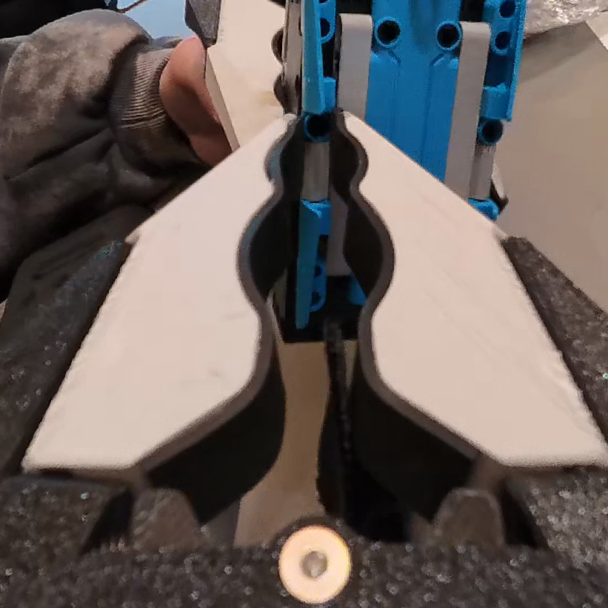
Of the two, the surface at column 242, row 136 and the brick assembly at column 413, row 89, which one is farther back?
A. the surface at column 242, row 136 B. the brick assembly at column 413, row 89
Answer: A. the surface at column 242, row 136
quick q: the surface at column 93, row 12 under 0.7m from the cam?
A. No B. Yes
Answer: B. Yes
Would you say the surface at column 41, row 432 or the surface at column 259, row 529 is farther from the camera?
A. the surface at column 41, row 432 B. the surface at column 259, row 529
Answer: B. the surface at column 259, row 529
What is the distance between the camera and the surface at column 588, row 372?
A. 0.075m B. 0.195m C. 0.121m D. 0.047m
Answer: A. 0.075m
